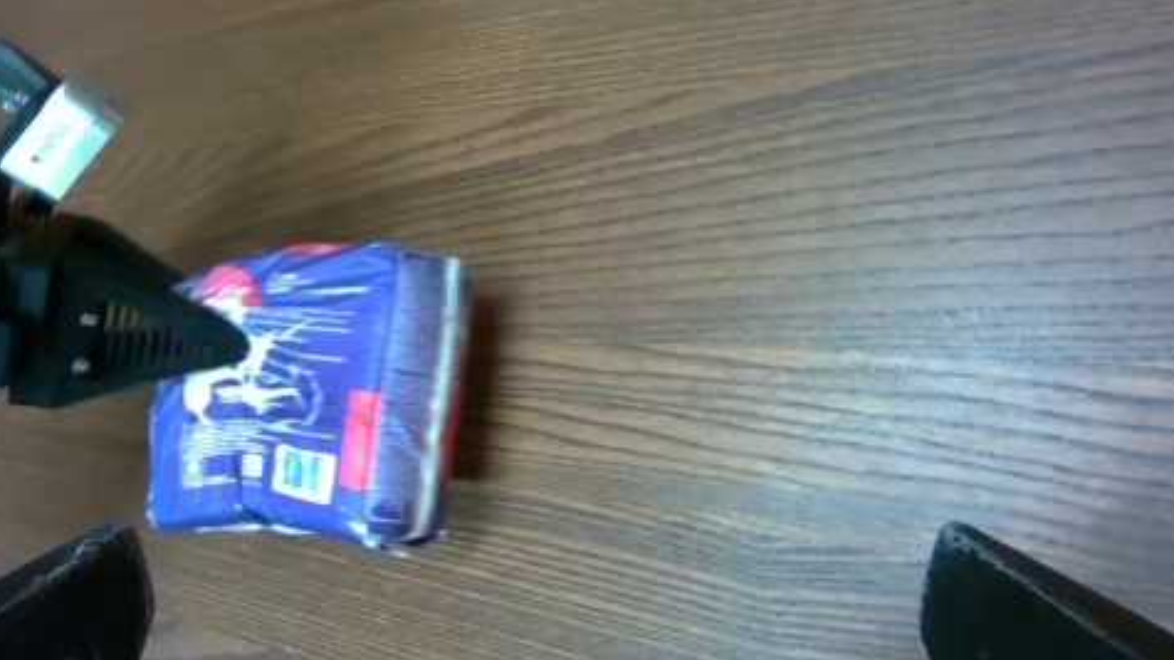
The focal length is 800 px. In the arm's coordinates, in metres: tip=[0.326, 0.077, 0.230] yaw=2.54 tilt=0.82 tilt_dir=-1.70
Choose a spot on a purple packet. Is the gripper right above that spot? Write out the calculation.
Purple packet: at (300, 436)
Going straight down, the gripper lands at: (814, 527)
Offset right in the image ~ -0.186 m
Offset up in the image ~ 0.032 m
Image right, in the arm's axes = (cos(yaw), sin(yaw)) = (cos(2.54), sin(2.54)) = (-0.824, 0.566)
Image up, in the arm's axes = (-sin(yaw), cos(yaw)) = (-0.566, -0.824)
Move = offset right * image right + offset up * image up = -0.186 * (-0.824, 0.566) + 0.032 * (-0.566, -0.824) = (0.135, -0.132) m
Goal = tip + move = (0.326, 0.077) + (0.135, -0.132) = (0.461, -0.055) m
Length of the move = sqrt(0.135**2 + (-0.132)**2) = 0.189 m
Lined up (within 0.02 m)? 0.189 >= 0.02, so no
